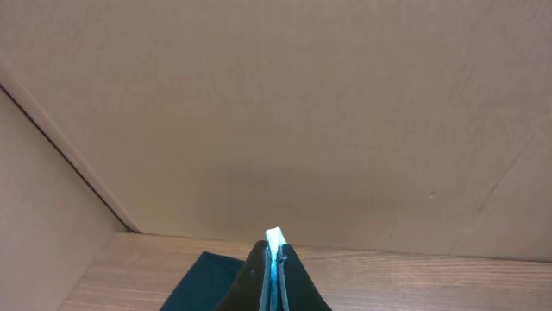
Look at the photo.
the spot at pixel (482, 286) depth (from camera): 60.6 cm
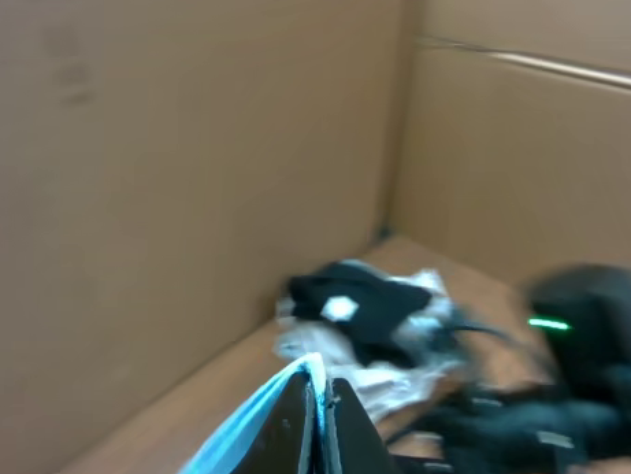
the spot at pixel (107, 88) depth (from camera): 46.3 cm
